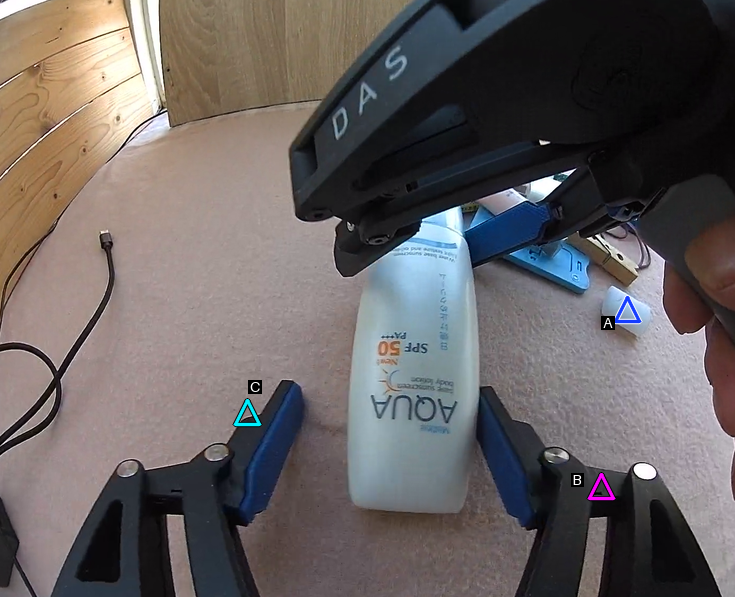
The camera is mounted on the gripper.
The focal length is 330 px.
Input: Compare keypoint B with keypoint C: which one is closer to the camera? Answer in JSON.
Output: {"value": "keypoint B"}
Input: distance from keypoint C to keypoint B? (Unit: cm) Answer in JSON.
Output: {"value_cm": 12.5}
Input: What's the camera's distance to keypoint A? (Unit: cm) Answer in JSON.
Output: {"value_cm": 13.3}
